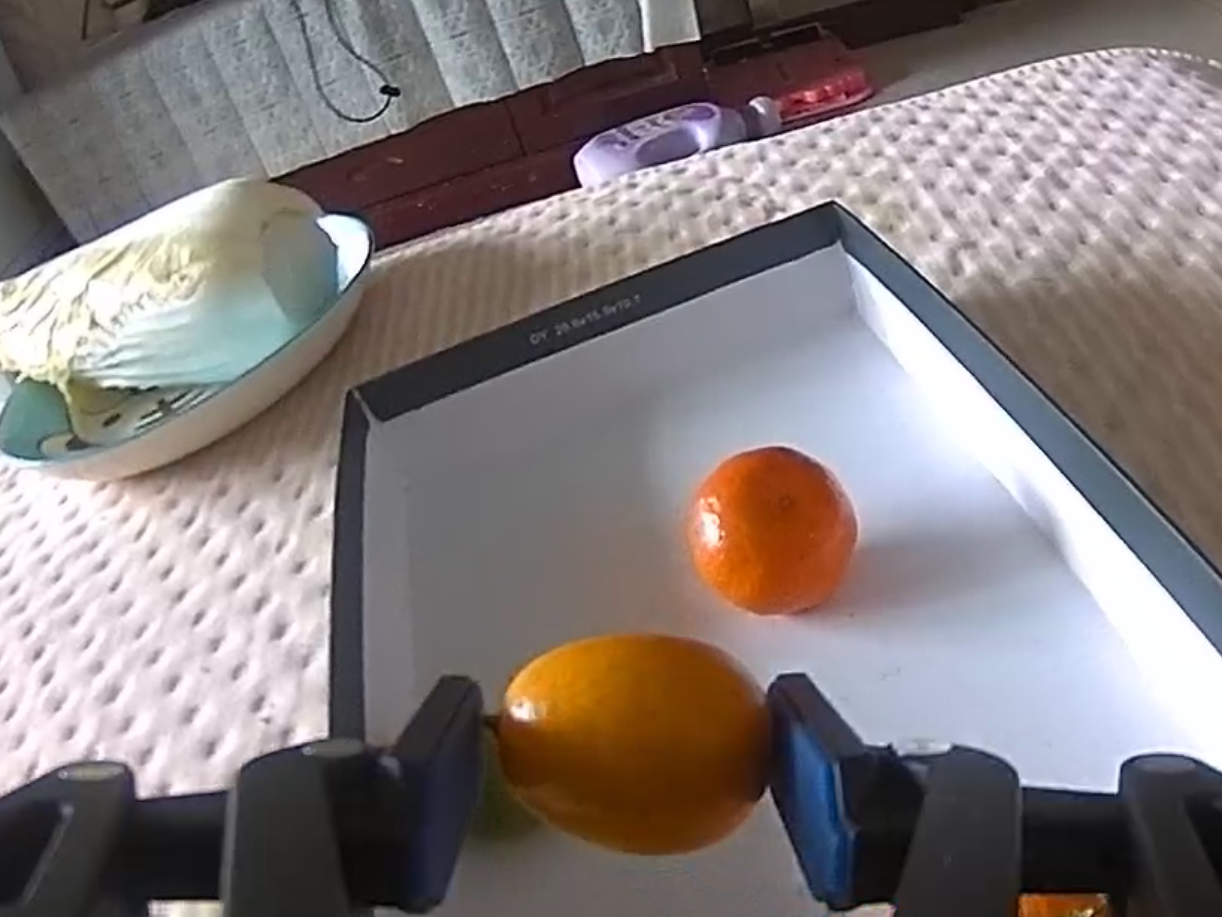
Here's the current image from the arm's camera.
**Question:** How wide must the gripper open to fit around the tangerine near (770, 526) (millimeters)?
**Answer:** My estimate is 39 mm.

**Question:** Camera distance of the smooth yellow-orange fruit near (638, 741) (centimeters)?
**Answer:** 12.0 cm from the camera.

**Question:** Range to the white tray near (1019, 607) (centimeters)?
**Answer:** It's roughly 24.6 cm from the lens.

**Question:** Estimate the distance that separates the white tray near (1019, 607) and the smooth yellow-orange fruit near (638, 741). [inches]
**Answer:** It's about 6.1 in.

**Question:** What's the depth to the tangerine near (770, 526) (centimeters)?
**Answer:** Looks like 25.2 cm.

